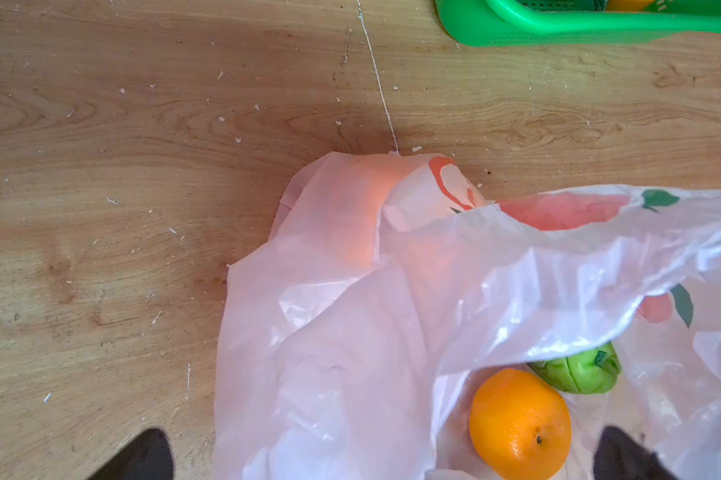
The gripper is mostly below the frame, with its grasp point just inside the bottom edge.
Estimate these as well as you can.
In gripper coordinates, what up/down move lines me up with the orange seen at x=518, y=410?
5.5 in down
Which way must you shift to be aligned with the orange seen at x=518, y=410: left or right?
right
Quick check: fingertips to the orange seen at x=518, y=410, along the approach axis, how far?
about 5.0 in
